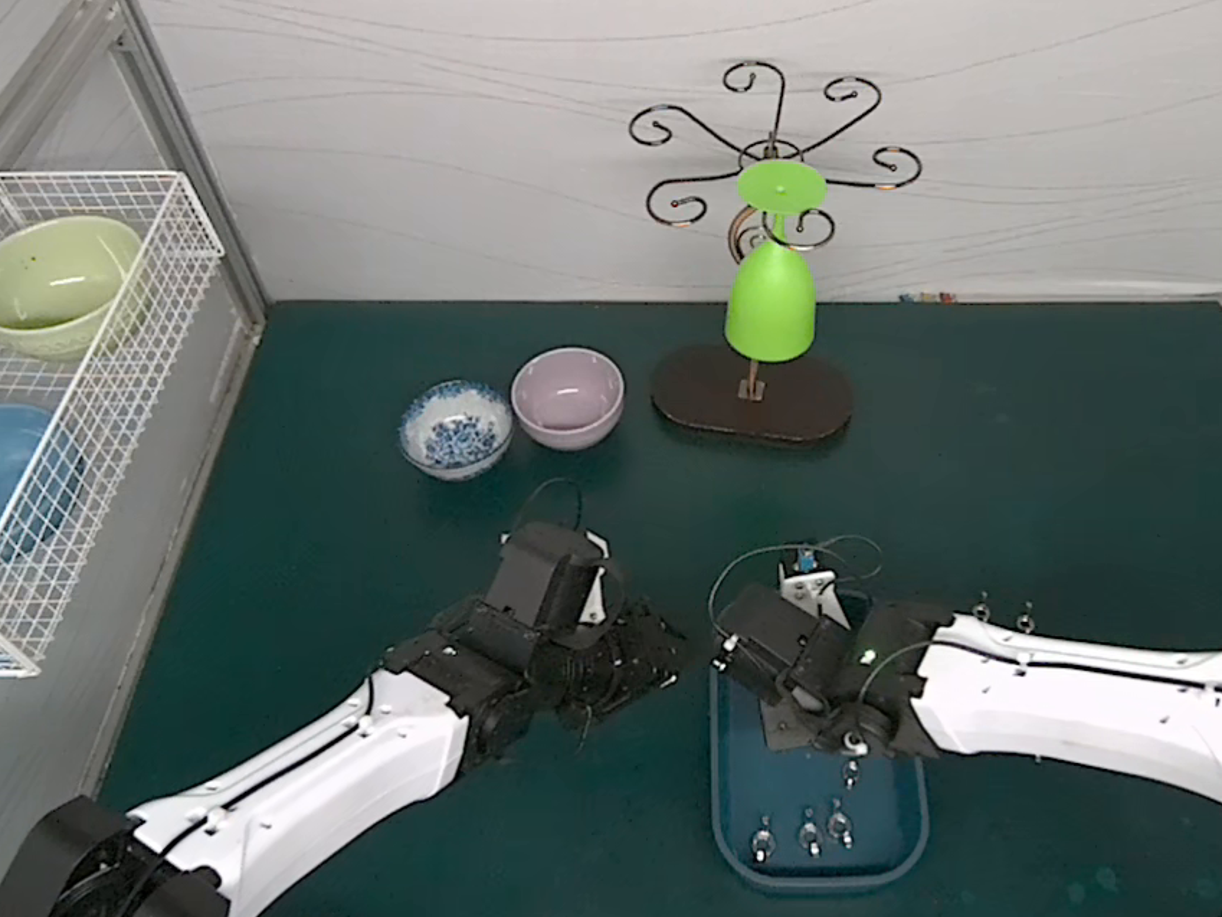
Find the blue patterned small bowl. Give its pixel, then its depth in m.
(451, 432), 1.103 m
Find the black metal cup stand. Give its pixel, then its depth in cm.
(767, 382), 113.7 cm
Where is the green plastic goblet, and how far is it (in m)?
(772, 287), 0.927 m
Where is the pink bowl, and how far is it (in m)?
(570, 399), 1.103 m
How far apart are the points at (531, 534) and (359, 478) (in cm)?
44.7
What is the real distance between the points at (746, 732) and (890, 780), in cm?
12.6
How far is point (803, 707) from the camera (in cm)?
66.6
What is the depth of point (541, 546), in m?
0.697
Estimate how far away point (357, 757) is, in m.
0.539
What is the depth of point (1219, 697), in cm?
48.8
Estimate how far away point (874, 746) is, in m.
0.604
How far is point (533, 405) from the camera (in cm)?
108.7
